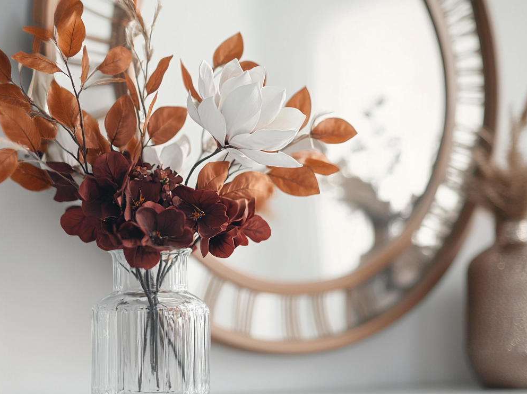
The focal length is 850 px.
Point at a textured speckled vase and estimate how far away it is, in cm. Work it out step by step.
Location: (512, 312)
Opposite edges: (510, 221), (513, 386)
Size in the image = sqrt((513 - 510)**2 + (386 - 221)**2) = 165 px
Real size ~ 24.9 cm
Depth = focal length * real size / size in the image = 850 * 24.9 / 165 = 128.3 cm
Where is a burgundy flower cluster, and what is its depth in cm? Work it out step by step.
Location: (156, 213)
Opposite edges: (70, 207), (269, 231)
Size in the image = sqrt((269 - 70)**2 + (231 - 207)**2) = 200 px
Real size ~ 22.8 cm
Depth = focal length * real size / size in the image = 850 * 22.8 / 200 = 96.9 cm
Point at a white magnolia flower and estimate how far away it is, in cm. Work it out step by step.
Location: (246, 114)
Opposite edges: (198, 74), (300, 165)
Size in the image = sqrt((300 - 198)**2 + (165 - 74)**2) = 137 px
Real size ~ 15.6 cm
Depth = focal length * real size / size in the image = 850 * 15.6 / 137 = 96.8 cm
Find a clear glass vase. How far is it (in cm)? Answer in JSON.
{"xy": [150, 337], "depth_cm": 101.0}
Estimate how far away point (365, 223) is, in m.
1.34
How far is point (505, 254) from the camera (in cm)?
129.5
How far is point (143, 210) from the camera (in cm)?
92.9
